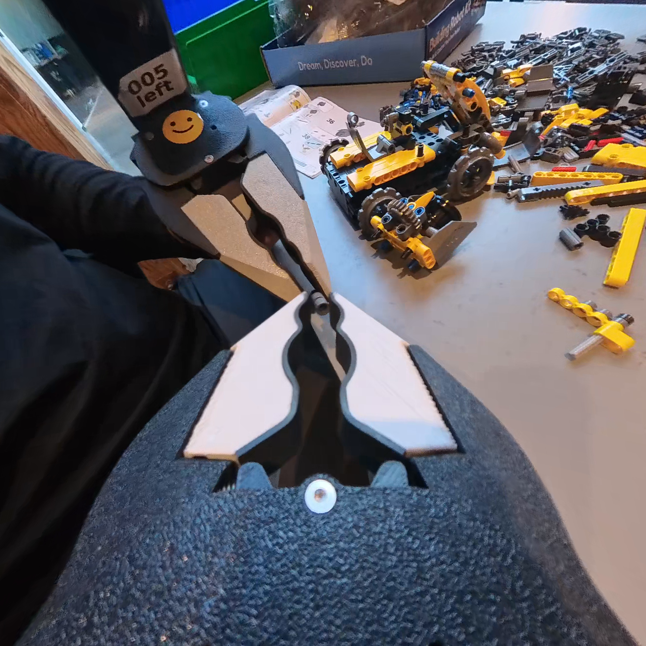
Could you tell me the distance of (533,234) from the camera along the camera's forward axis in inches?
8.03

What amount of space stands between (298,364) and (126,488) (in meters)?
0.14

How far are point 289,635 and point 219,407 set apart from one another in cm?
4.8

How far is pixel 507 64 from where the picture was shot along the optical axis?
13.44 inches

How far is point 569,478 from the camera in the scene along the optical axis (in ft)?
0.41

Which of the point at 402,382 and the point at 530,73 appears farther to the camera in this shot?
the point at 530,73

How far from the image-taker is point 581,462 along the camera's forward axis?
0.419 feet

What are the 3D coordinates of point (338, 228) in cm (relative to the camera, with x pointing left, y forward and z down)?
(-1.5, 26.5, -9.2)

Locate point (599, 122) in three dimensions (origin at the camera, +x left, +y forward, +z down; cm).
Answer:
(-24.7, 24.2, -17.9)

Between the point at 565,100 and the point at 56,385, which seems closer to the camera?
the point at 56,385

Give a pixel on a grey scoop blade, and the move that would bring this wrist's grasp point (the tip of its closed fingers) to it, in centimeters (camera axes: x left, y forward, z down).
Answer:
(451,238), offset (-9.1, 4.0, -4.6)

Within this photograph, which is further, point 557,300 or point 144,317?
point 144,317

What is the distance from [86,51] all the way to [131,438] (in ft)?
0.75

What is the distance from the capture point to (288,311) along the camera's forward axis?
0.12 m

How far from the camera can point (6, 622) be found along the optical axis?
0.16 m

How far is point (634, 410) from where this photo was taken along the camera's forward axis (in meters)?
0.13

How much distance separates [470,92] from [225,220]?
0.21 metres

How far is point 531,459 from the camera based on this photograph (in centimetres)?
13.3
